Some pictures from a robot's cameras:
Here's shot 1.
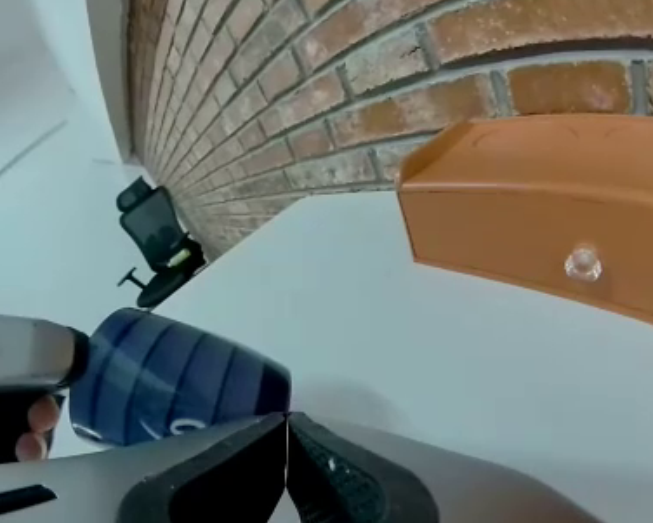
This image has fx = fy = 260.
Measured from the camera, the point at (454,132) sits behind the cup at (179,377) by 13 centimetres.
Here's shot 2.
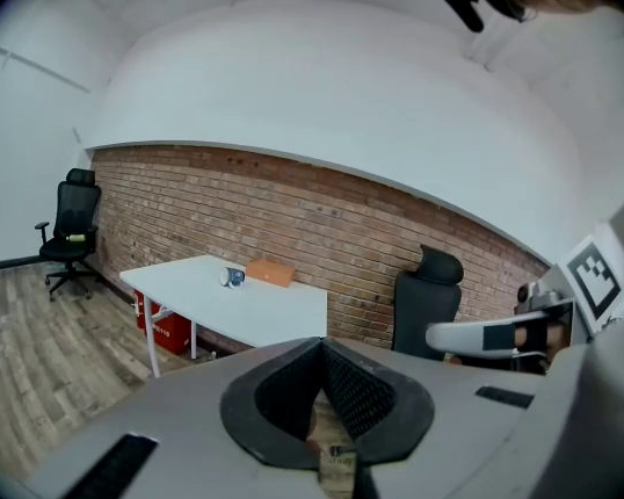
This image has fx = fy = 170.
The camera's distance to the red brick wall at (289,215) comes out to 98 centimetres.
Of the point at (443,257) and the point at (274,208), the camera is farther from the point at (274,208).
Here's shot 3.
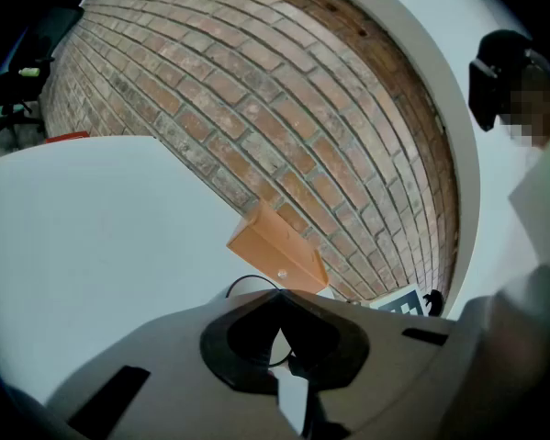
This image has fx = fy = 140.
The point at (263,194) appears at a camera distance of 35 centimetres.
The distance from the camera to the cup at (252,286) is 23 centimetres.
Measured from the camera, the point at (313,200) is 35 centimetres away.
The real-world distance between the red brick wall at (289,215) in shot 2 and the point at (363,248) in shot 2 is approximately 46 centimetres.
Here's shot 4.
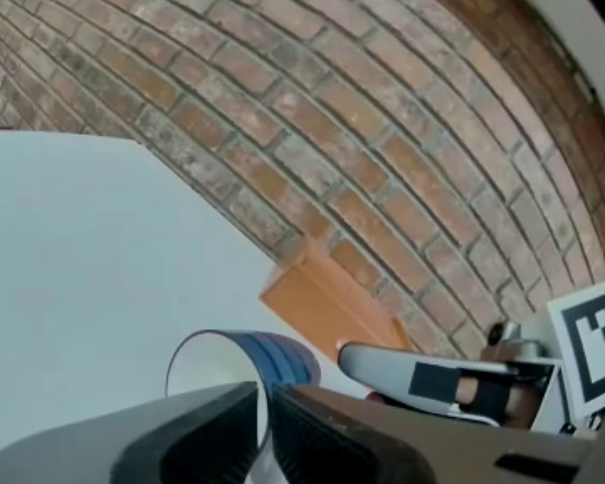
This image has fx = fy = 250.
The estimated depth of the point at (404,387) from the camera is 14 centimetres.
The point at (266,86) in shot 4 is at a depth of 37 centimetres.
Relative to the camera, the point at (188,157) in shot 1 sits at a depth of 92 centimetres.
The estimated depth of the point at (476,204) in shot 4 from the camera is 40 centimetres.
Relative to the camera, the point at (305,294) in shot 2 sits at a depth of 85 centimetres.
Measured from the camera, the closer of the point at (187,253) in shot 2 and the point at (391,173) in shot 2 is the point at (391,173) in shot 2.
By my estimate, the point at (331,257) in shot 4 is 43 centimetres from the camera.
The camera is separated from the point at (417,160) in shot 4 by 39 centimetres.
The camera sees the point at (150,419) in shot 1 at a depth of 7 centimetres.
